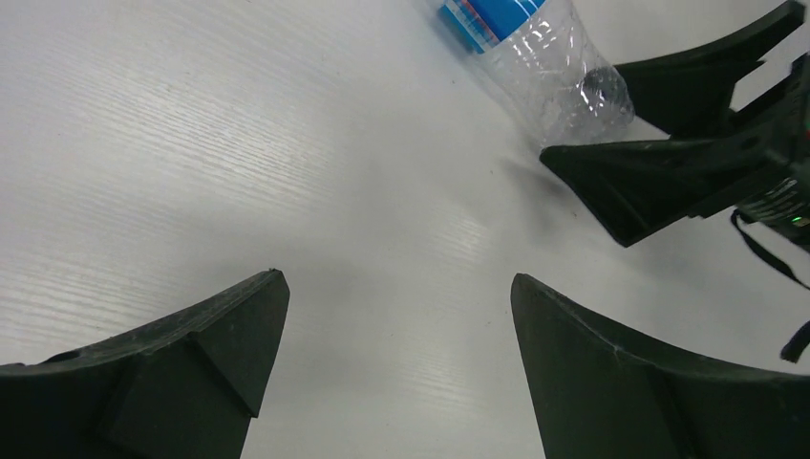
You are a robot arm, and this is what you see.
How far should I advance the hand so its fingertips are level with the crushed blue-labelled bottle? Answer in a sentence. Measured along the approach axis, the fingertips are short of the crushed blue-labelled bottle by 18.5 centimeters.
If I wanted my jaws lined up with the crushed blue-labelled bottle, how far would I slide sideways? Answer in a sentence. The lateral move that lines the hand up with the crushed blue-labelled bottle is 11.2 centimeters to the right.
